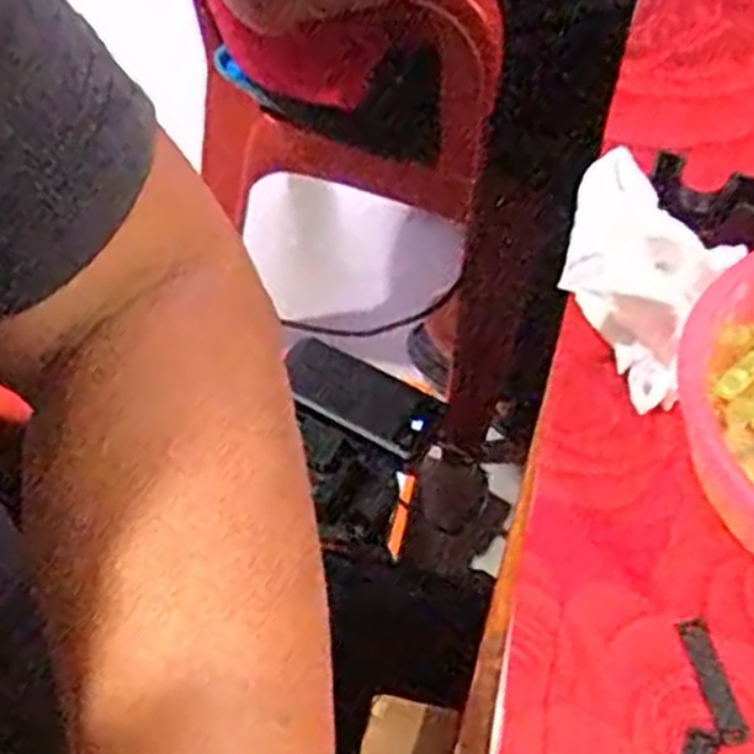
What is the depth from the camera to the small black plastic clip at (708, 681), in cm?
33.4
